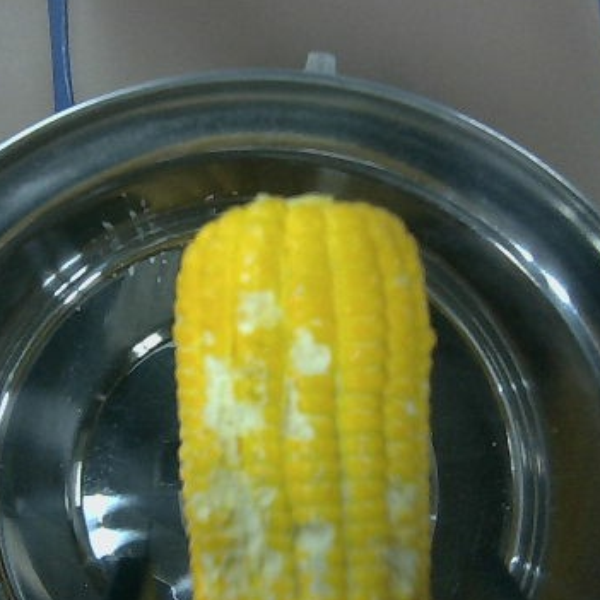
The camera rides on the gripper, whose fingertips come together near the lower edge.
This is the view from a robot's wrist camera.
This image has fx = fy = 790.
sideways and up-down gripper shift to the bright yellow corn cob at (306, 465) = 0.0 inches to the right / 1.0 inches up.
